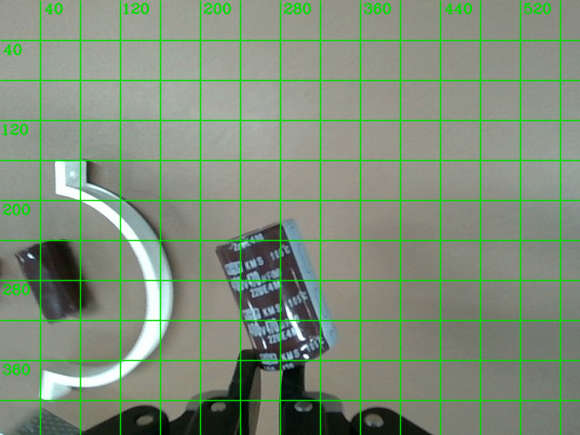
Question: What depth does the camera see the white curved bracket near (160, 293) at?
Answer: 309 millimeters

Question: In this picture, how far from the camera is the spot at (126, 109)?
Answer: 314 millimeters

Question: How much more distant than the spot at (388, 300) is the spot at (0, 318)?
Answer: 66 millimeters

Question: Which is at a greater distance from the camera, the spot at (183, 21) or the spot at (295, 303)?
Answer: the spot at (183, 21)

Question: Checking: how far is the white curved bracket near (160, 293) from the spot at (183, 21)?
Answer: 195 millimeters

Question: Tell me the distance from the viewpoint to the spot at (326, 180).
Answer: 294 millimeters

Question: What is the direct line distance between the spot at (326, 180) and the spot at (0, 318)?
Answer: 309 millimeters

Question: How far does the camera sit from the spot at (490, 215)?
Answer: 277 millimeters

